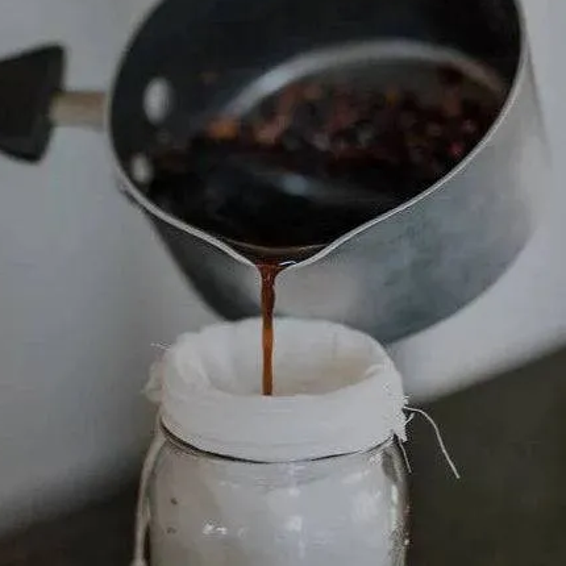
how long the liquid drip is? -> 0.049 m
Determine the length of the jar mouth. -> 0.082 m
Tell me the distance from the viewpoint to the jar mouth. -> 0.721 m
